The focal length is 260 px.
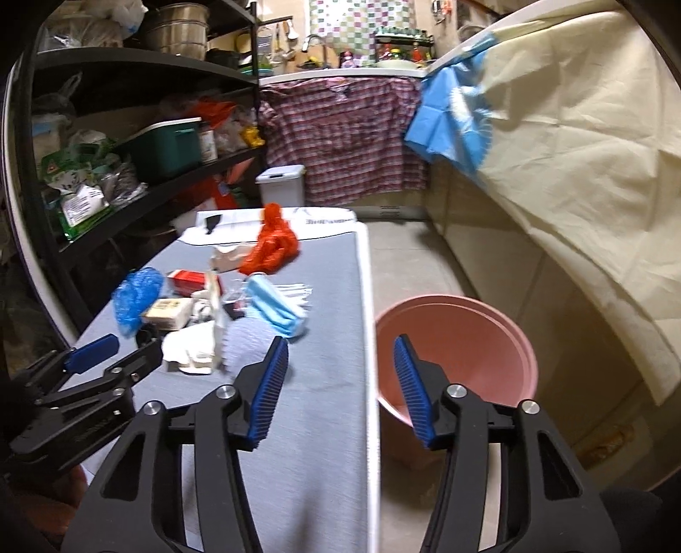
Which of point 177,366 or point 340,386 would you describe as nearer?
point 340,386

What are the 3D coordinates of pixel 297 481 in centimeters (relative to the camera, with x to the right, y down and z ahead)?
(-3.5, 16.2, 16.2)

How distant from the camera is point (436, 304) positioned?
0.41 meters

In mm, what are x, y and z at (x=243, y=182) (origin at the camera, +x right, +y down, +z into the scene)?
(-494, -491, 1204)

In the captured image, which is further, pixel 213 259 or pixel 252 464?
pixel 213 259

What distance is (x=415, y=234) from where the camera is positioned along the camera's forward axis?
1.26 metres

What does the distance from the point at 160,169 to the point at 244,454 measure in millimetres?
694

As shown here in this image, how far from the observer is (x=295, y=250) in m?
0.46

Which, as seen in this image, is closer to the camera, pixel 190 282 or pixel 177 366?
pixel 177 366

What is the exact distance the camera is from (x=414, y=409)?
7.9cm

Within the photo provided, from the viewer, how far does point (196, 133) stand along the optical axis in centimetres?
63.7

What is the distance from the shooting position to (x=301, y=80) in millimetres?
978

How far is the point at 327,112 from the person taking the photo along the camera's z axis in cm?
106.3

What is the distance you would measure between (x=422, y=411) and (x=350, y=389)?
169 mm

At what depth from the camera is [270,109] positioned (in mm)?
1027

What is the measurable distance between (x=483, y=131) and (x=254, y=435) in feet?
2.05

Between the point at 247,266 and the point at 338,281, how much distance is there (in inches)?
5.77
